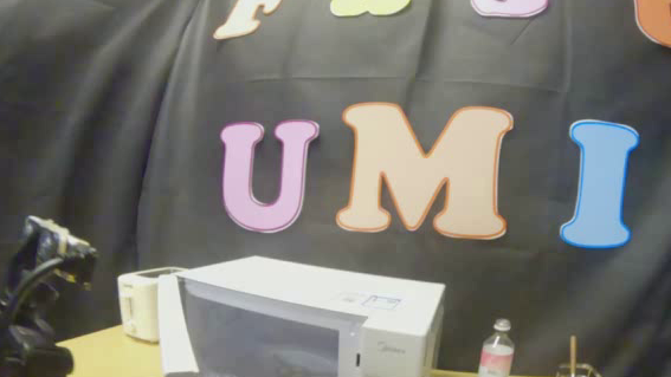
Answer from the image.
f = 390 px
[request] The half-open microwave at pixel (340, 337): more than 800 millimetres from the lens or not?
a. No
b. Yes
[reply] a. No
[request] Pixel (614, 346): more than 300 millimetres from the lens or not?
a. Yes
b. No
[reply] a. Yes
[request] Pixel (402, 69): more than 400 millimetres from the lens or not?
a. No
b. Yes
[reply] b. Yes
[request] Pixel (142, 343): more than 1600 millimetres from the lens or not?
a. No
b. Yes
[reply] a. No
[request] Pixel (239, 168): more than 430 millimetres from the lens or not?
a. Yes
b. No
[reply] a. Yes
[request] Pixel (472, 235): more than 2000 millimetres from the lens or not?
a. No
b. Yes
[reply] a. No
